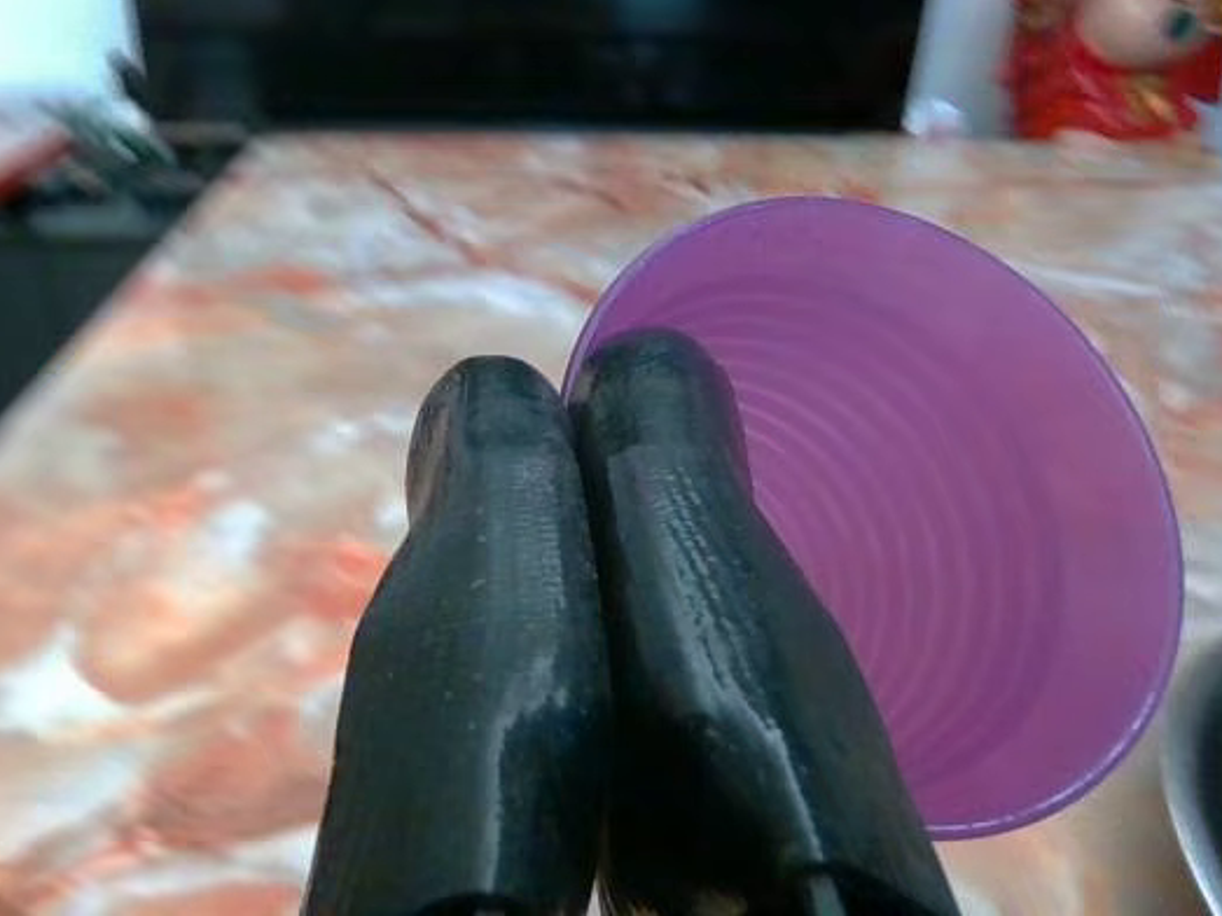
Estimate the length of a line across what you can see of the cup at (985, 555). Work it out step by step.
Real size ≈ 8.0 cm
Endpoints: (713, 215), (1134, 740)
Size in the image = √((1134 − 713)² + (740 − 215)²) = 673 px
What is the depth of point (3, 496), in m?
0.360
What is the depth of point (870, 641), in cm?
14.2
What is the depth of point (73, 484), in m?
0.366
